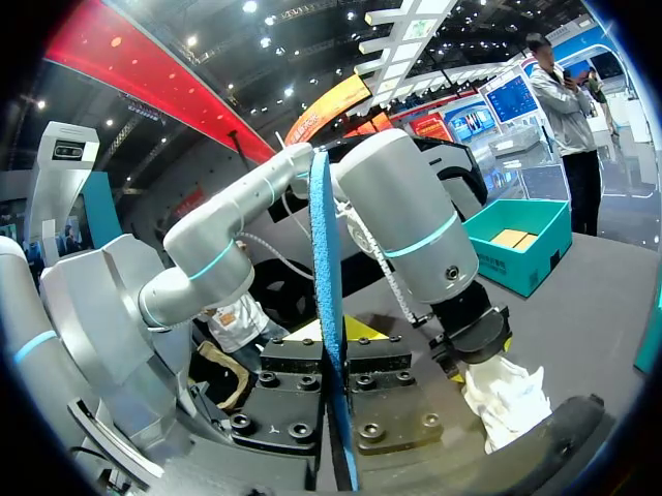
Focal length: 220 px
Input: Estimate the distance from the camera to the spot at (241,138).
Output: 5.51 m.
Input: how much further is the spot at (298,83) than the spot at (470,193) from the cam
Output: 4.19 m.
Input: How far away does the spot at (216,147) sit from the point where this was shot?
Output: 5.46 m.
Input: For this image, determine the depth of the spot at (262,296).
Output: 2.66 m.
